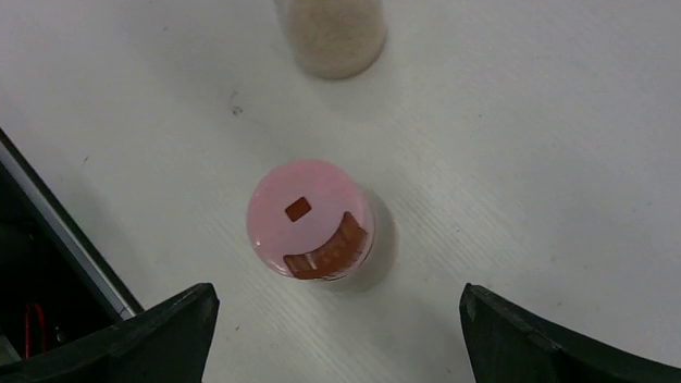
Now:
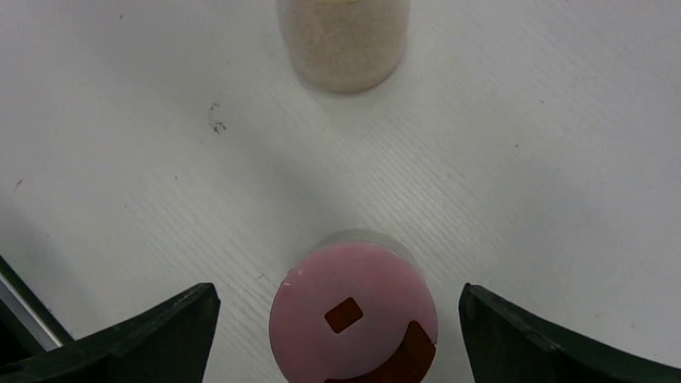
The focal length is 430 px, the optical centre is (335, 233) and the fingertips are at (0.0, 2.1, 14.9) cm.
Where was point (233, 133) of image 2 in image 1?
[248, 115]
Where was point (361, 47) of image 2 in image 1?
[344, 37]
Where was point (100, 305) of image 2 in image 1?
[146, 257]
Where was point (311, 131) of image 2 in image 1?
[310, 111]
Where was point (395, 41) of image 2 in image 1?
[373, 30]
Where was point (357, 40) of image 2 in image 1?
[338, 30]
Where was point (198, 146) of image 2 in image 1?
[221, 126]
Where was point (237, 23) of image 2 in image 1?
[253, 29]
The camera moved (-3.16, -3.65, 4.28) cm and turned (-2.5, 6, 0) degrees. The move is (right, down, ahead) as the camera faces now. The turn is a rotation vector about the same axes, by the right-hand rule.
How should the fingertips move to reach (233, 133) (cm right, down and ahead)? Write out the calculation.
Match in image 1: (248, 115)
Lens distortion: small
Corrected for the turn = (248, 115) rotated by (2.5, -6, 0) degrees = (198, 91)
Parallax in y = 91 - 133 = -42 px
Pixels from centre = 91 - 233 = -142 px
Depth = (focal length × move down - pixels from centre × move ahead) / parallax = (430 × (-3.65) - (-142) × 4.28) / (-42) = (-1569.5 - (-607.76)) / (-42) = -961.74 / (-42) = 22.9 cm
Right of the camera = (x - centre x) × depth / focal length = (233 - 335) × 22.9 / 430 = -5.4 cm
Down from the camera = (y - centre y) × depth / focal length = (133 - 233) × 22.9 / 430 = -5.3 cm
Offset = (right, down, depth) - fingertips = (-5.4, -5.3, 22.9) - (0.0, 2.1, 14.9) = (-5.4, -7.4, 8.0) cm
Would the fingertips close on that exact spot? no
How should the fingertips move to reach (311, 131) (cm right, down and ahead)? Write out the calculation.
Match in image 1: (310, 111)
Lens distortion: small
Corrected for the turn = (310, 111) rotated by (2.5, -6, 0) degrees = (264, 89)
Parallax in x = 264 - 311 = -47 px
Pixels from centre = 264 - 335 = -71 px
Depth = (focal length × move right - pixels from centre × move ahead) / parallax = (430 × (-3.16) - (-71) × 4.28) / (-47) = (-1358.8 - (-303.88)) / (-47) = -1054.92 / (-47) = 22.4 cm
Right of the camera = (x - centre x) × depth / focal length = (311 - 335) × 22.4 / 430 = -1.3 cm
Down from the camera = (y - centre y) × depth / focal length = (131 - 233) × 22.4 / 430 = -5.3 cm
Offset = (right, down, depth) - fingertips = (-1.3, -5.3, 22.4) - (0.0, 2.1, 14.9) = (-1.3, -7.4, 7.5) cm
Would the fingertips close on that exact spot? no
